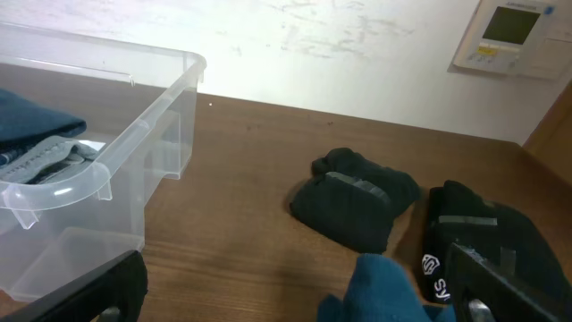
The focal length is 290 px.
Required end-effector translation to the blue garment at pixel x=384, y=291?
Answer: Right by 56 mm / down by 60 mm / forward by 43 mm
